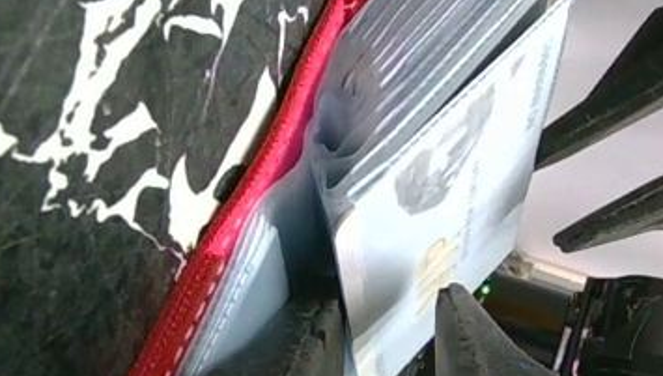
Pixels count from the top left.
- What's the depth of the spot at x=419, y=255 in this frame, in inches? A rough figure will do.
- That's 6 inches.
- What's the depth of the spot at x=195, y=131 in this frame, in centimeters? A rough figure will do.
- It's about 9 centimeters away.
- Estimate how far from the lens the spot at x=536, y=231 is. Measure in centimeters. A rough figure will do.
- Looks like 80 centimeters.
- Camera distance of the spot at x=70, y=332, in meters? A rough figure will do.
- Somewhere near 0.08 meters.
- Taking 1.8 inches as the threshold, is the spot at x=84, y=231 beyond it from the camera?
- Yes.
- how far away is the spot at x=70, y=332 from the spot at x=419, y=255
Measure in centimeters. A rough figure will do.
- My estimate is 8 centimeters.
